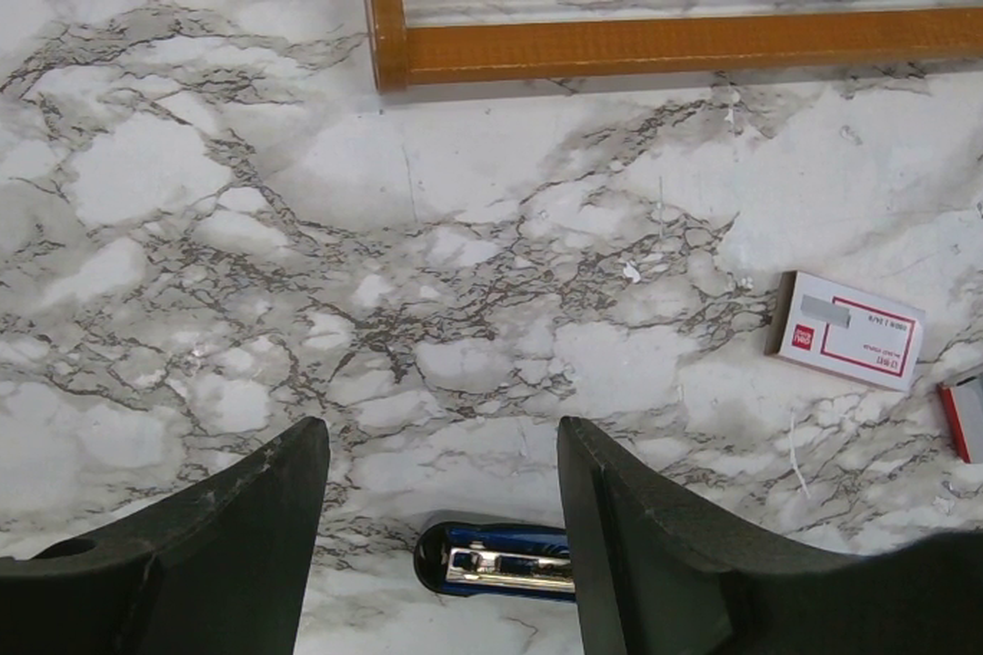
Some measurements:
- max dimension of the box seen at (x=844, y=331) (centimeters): 6.9
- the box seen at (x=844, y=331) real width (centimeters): 3.9
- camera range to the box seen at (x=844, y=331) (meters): 0.276
